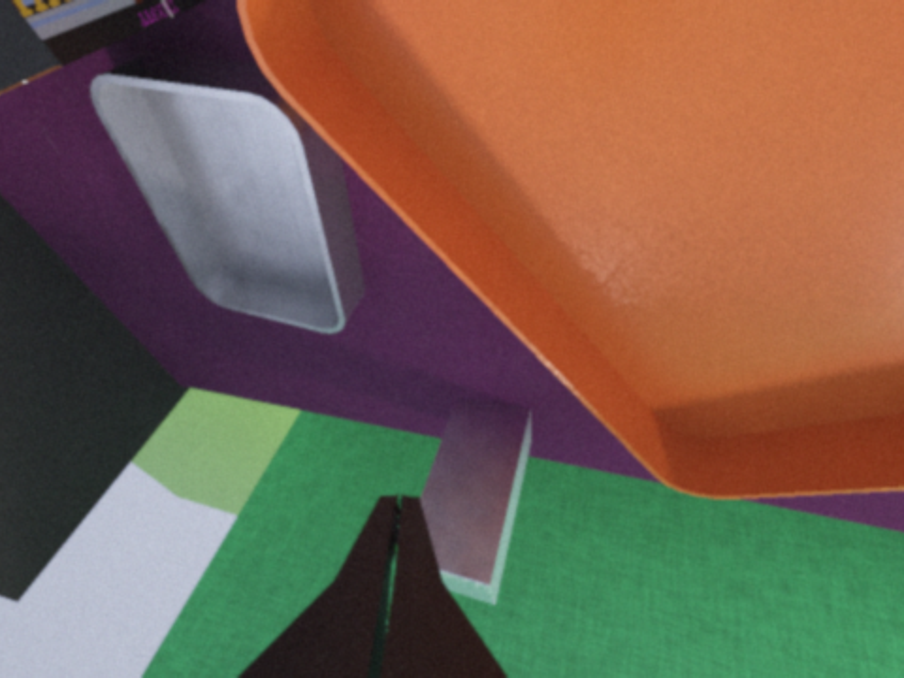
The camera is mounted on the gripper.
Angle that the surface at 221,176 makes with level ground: 0°
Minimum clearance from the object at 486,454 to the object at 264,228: 11.5 cm
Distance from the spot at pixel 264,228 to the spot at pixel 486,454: 21.7 cm
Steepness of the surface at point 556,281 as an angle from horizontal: 1°
